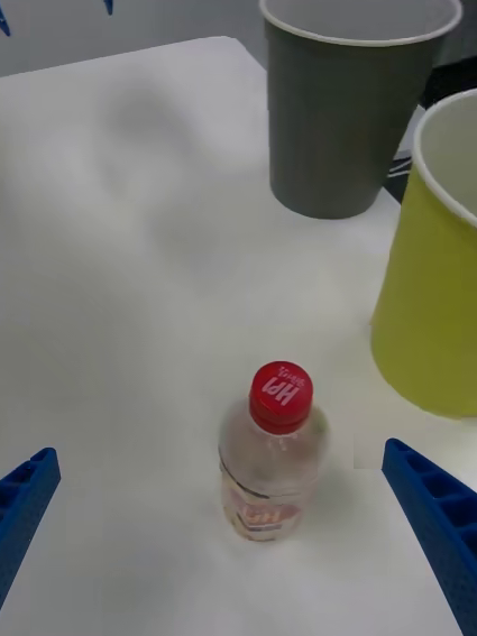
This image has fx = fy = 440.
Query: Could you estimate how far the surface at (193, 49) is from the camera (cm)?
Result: It's about 96.0 cm away.
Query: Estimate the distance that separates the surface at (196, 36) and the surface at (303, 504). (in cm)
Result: Around 207.2 cm.
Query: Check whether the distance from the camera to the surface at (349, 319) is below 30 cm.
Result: no
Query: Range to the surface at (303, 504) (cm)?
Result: Depth: 29.2 cm.
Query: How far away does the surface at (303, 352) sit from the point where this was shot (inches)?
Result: I'd estimate 18.9 in.
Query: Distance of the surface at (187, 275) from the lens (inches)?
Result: About 21.6 in.
